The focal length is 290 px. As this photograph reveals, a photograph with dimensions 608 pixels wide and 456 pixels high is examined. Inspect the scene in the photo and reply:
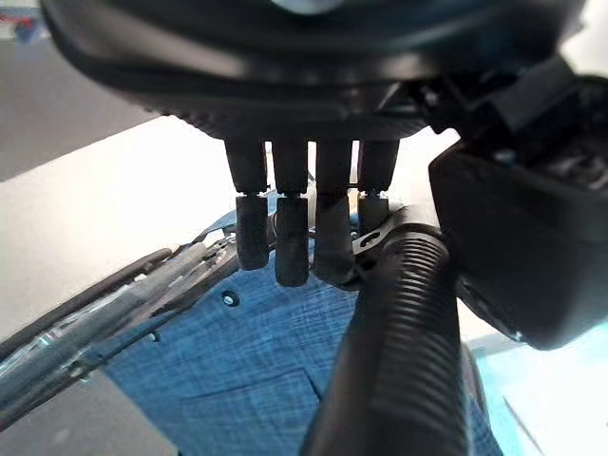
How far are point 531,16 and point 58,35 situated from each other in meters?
0.081

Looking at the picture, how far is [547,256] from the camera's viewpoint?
0.057m

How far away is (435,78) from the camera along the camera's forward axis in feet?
0.182

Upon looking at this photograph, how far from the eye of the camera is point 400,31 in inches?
1.86

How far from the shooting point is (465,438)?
4.5 centimetres

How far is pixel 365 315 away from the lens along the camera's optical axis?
62 mm

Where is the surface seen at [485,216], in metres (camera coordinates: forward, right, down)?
(0.065, 0.038, -0.005)

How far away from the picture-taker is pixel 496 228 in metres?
0.064

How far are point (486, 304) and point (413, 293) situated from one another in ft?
0.099

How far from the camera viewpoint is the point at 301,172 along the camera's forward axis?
127mm

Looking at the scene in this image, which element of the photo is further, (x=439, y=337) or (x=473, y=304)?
(x=473, y=304)

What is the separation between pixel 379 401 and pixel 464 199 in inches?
1.89

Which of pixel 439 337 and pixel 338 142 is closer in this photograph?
pixel 439 337

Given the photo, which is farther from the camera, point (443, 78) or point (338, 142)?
point (338, 142)

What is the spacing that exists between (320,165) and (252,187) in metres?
0.033

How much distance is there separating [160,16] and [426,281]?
0.240ft

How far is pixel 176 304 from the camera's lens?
0.245m

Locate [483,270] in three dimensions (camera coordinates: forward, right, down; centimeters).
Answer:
(7.3, 4.2, 0.8)

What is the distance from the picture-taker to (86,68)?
5.3 cm

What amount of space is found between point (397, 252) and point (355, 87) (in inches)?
1.75

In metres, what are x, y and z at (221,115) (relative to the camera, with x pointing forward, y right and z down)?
(0.065, -0.022, -0.028)
